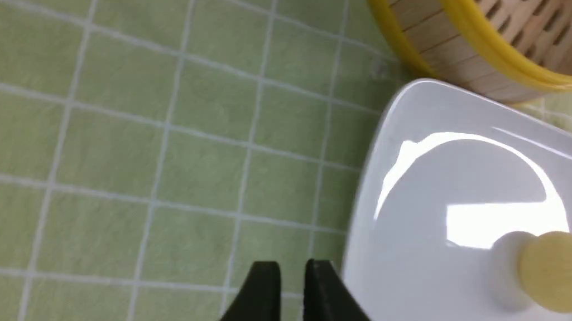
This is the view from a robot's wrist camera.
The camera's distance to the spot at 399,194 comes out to 13 inches.
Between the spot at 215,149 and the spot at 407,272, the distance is 6 inches.
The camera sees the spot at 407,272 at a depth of 13 inches.
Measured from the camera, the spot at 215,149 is 11 inches away.
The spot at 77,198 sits 10 inches from the camera.
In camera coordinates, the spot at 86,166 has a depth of 10 inches.
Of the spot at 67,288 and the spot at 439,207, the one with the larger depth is the spot at 439,207.
